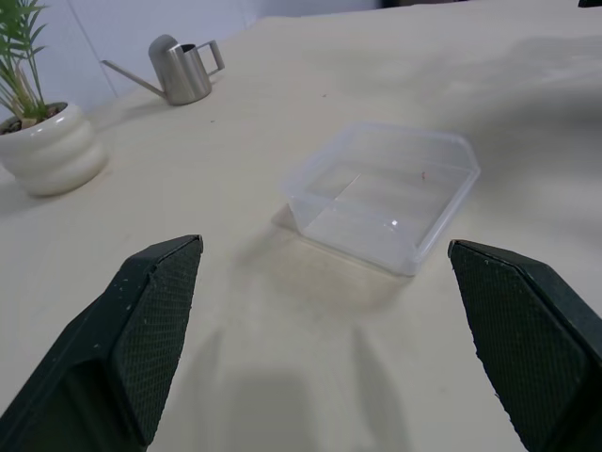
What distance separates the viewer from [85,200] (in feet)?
1.31

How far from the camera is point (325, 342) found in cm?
21.4

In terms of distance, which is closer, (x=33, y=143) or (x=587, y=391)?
(x=587, y=391)

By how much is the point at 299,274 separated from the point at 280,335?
0.05m

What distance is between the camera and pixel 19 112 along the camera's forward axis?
1.412 ft

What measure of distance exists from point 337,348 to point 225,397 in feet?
0.22

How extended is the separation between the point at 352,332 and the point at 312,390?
4.0 cm

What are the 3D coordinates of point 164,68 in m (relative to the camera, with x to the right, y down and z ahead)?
(-0.190, -0.222, 0.513)

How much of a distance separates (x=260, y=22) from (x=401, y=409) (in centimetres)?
97.2

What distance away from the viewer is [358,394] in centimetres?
18.7

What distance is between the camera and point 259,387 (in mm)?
202

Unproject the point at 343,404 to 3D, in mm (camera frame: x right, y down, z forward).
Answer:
(22, 89, 185)

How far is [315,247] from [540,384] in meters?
0.21

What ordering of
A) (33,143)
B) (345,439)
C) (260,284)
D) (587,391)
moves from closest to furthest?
1. (587,391)
2. (345,439)
3. (260,284)
4. (33,143)

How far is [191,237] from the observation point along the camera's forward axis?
97 mm

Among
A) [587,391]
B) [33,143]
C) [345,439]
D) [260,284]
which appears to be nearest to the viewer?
[587,391]

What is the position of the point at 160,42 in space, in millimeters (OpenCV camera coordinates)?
(-192, -254, 505)

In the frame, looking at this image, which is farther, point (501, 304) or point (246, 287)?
point (246, 287)

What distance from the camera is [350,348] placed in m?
0.21

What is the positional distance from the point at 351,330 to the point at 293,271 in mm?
64

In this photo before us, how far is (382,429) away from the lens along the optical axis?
0.17 metres

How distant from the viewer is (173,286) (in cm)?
8.2

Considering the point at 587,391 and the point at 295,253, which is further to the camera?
the point at 295,253
